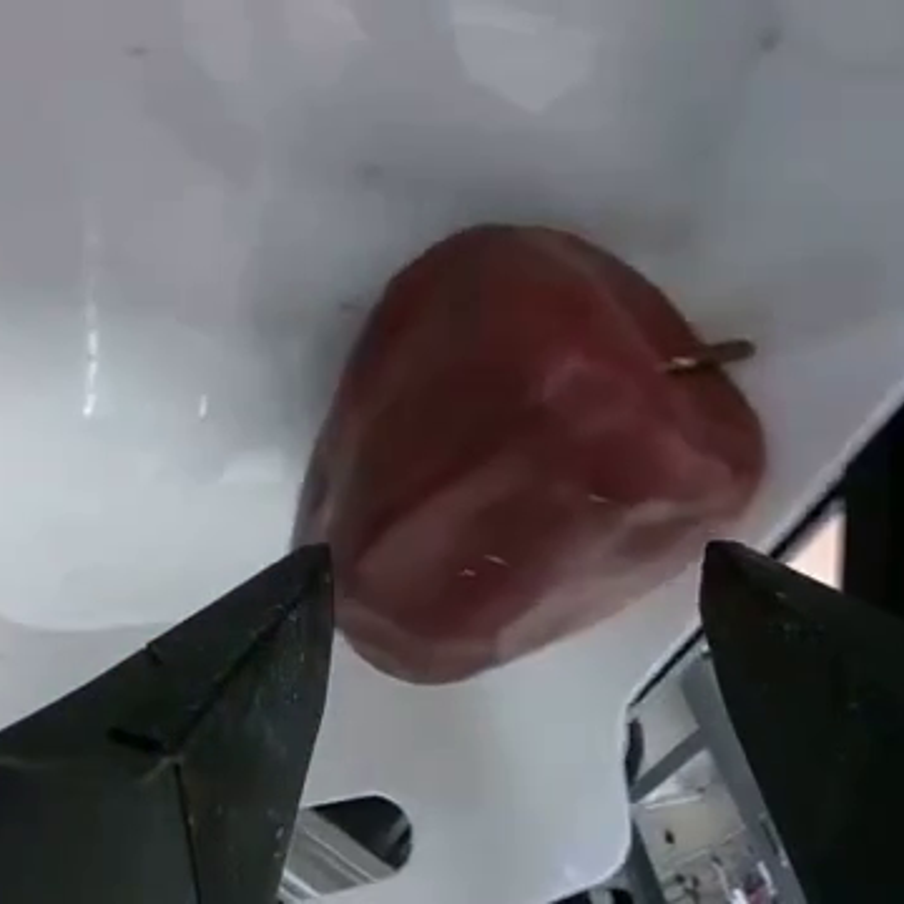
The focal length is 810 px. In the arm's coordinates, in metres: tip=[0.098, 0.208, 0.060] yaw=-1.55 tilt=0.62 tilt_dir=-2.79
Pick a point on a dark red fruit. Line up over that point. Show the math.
Dark red fruit: pixel (526, 465)
Spot straight below the gripper: (520, 501)
Error right in the picture ≈ 0.002 m
Error up in the picture ≈ 0.004 m
Picture right, in the arm's axes = (cos(yaw), sin(yaw)) = (cos(-1.55), sin(-1.55)) = (0.021, -1.000)
Picture up, in the arm's axes = (-sin(yaw), cos(yaw)) = (1.000, 0.021)
Move = error right × picture right + error up × picture up = 0.002 × (0.021, -1.000) + 0.004 × (1.000, 0.021) = (0.004, -0.002) m
Target = tip + move = (0.098, 0.208) + (0.004, -0.002) = (0.102, 0.206) m
Length of the move = √(0.004² + (-0.002)²) = 0.004 m
Lined up already (within 0.02 m)? 0.004 < 0.02, so yes
